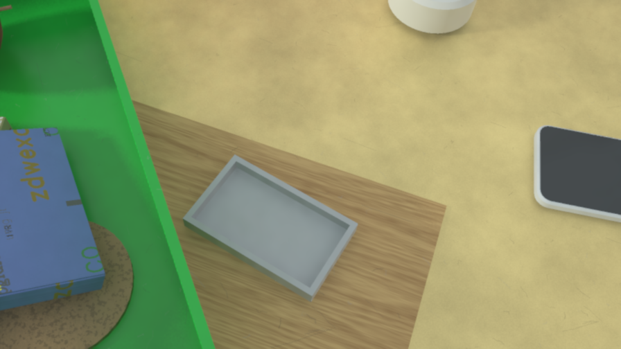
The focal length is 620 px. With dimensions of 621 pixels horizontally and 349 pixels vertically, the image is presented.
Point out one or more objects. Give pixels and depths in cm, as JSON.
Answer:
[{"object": "tray", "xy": [271, 226], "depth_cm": 41.6}]

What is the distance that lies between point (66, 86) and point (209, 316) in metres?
0.212

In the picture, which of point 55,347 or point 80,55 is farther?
point 80,55

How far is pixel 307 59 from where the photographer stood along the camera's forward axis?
1.642ft

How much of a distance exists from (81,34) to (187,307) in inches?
9.71

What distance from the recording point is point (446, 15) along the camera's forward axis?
0.503 meters

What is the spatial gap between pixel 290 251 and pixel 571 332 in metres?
0.189

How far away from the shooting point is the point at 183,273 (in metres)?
0.320

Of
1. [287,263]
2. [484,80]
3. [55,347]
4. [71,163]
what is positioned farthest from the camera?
[484,80]

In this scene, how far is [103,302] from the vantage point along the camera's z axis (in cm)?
37.8

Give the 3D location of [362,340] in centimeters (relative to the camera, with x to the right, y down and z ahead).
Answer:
(3.3, 10.3, 38.4)

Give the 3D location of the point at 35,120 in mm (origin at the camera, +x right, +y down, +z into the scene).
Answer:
(-200, -39, 447)

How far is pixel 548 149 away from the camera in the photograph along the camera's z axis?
0.461 m

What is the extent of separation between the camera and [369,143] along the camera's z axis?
0.462m

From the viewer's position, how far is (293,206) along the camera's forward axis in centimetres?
42.5

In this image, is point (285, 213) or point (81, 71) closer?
point (285, 213)

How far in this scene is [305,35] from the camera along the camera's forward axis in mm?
514

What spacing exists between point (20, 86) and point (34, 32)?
0.179 ft
